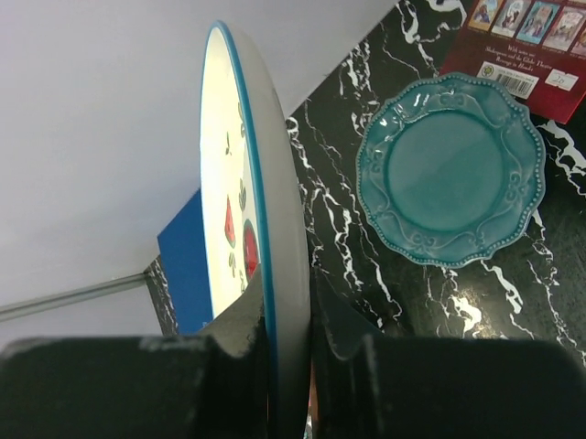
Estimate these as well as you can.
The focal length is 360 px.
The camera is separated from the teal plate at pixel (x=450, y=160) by 38.8 cm.
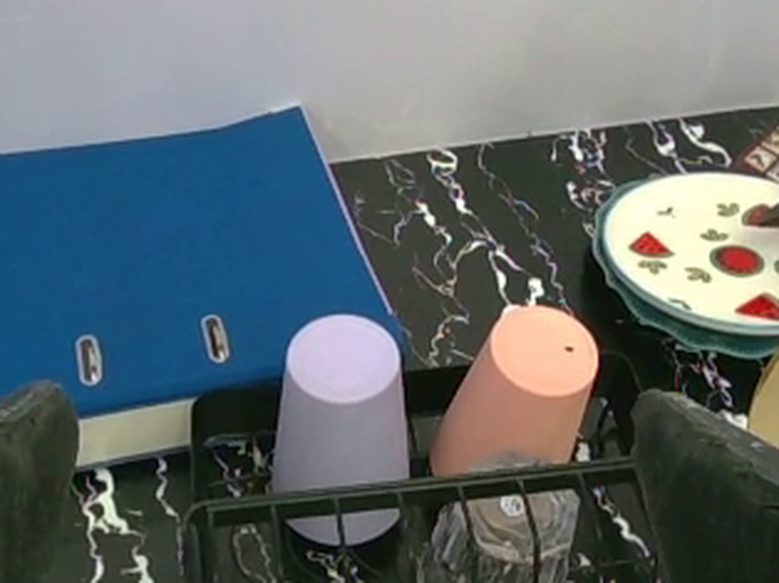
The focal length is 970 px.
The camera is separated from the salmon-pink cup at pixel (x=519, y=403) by 51.7 cm.
